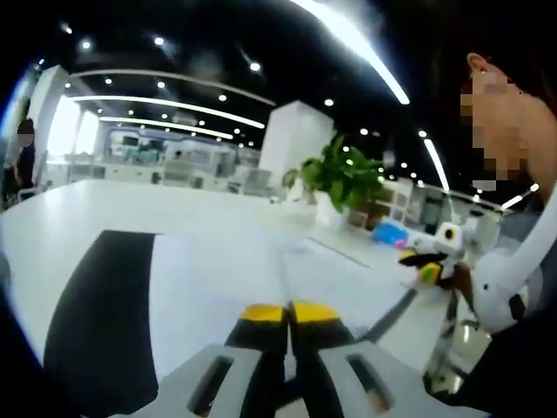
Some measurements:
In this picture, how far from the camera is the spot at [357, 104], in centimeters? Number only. 298.5
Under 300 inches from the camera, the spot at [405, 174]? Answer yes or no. Yes
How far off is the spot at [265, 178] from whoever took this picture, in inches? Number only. 109.7
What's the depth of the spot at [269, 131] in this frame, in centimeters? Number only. 377.0
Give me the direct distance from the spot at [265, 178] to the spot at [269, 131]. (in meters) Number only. 1.611
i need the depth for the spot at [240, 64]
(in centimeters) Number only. 241.0
